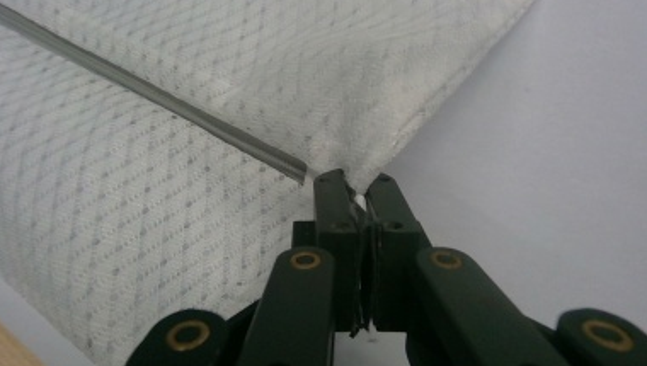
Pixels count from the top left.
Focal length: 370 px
3in: is the point at (x=176, y=121) farther than that from the camera? (Y/N)
=> Y
What's the z-distance of the cover at (x=217, y=63) from the camera?
=> ~6.2in
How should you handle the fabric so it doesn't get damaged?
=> Grip it gently by the corner and move it slowly so the material doesn't snag or tear.
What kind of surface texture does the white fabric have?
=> A mesh-like weave with small holes
Pick the nearer of the zipper at (x=131, y=82) and the point at (x=492, y=261).
=> the point at (x=492, y=261)
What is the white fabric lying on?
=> A plain, pale surface
Tell me the distance from the camera to the point at (x=155, y=96).
=> ~6.0in
